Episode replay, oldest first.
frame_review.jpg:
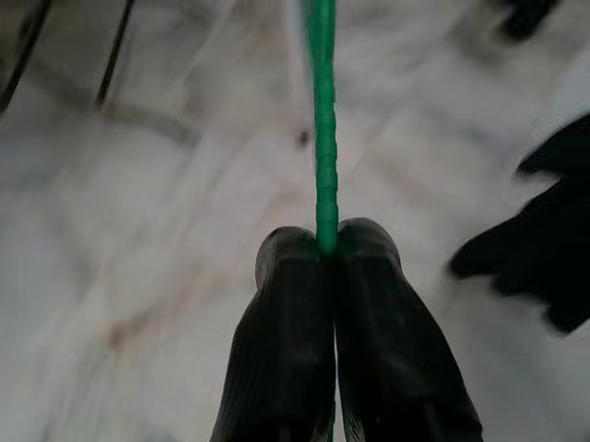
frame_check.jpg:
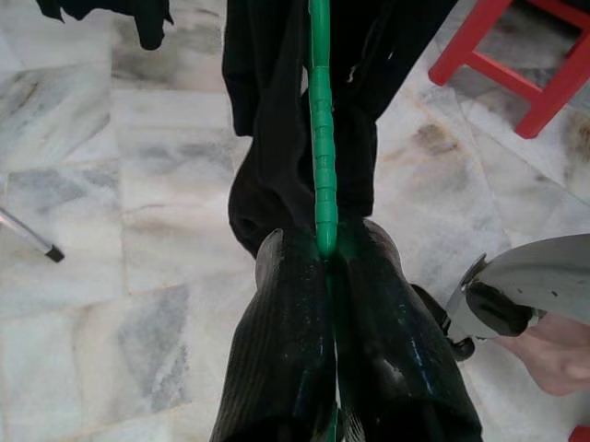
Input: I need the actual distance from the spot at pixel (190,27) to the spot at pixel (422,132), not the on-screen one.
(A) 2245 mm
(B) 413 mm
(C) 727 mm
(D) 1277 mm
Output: C
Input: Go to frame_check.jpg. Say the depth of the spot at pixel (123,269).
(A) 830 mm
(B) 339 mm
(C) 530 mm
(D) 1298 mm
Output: A
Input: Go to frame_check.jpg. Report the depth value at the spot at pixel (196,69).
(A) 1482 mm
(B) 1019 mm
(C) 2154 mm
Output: B
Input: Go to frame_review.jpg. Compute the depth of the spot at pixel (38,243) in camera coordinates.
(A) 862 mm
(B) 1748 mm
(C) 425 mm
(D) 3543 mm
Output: A
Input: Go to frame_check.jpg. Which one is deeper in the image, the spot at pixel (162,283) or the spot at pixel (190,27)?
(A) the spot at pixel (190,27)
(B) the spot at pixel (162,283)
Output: A
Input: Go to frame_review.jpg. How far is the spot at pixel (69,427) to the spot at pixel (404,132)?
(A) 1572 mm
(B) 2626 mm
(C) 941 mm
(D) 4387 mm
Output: C
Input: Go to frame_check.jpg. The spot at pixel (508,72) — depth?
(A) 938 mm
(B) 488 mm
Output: A
